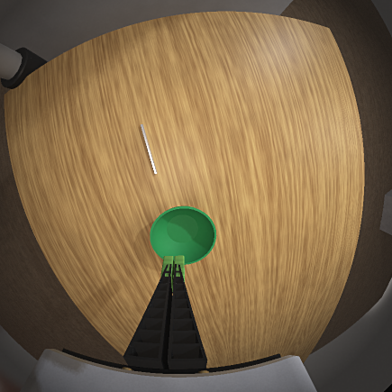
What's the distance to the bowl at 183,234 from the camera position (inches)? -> It's about 10.9 in away.
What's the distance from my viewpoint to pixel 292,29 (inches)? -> Estimated at 8.2 in.
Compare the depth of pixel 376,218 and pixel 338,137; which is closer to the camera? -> Pretty sure it's pixel 338,137.
